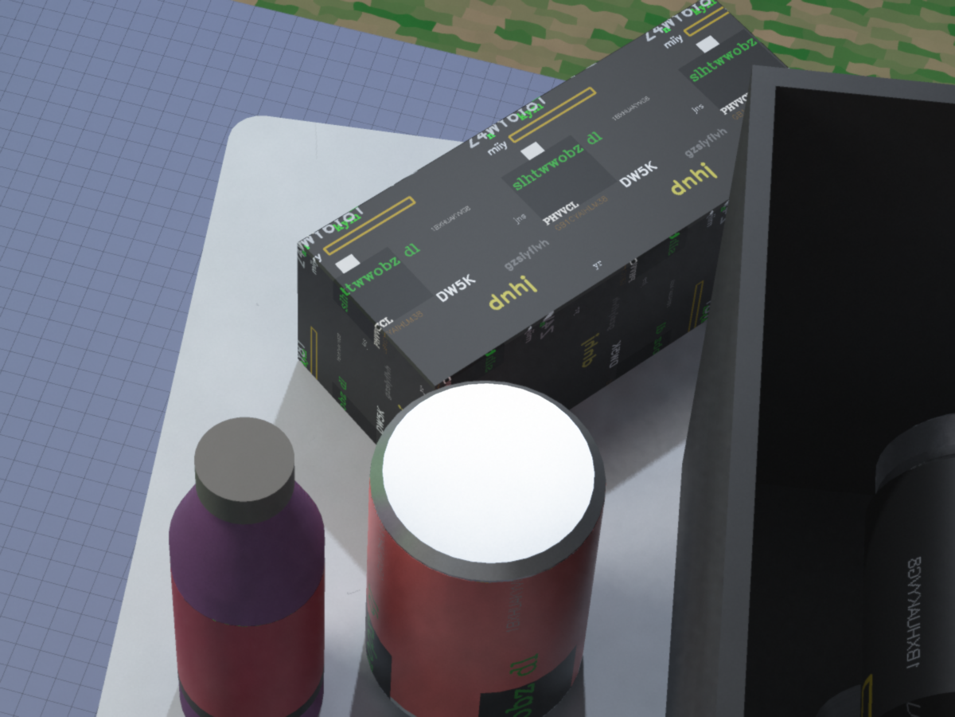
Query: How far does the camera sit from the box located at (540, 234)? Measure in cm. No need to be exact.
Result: Approximately 110 centimeters.
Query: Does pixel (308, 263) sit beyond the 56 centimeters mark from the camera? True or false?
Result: True.
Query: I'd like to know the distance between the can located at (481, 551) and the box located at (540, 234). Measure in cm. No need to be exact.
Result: Approximately 16 centimeters.
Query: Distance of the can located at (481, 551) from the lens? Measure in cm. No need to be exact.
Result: Approximately 98 centimeters.
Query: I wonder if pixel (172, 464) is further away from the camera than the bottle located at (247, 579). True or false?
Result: True.
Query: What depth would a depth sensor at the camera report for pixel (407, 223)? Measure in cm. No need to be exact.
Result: Approximately 110 centimeters.
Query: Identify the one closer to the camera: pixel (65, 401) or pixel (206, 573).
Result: Pixel (206, 573).
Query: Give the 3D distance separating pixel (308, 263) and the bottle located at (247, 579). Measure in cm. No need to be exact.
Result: Approximately 16 centimeters.
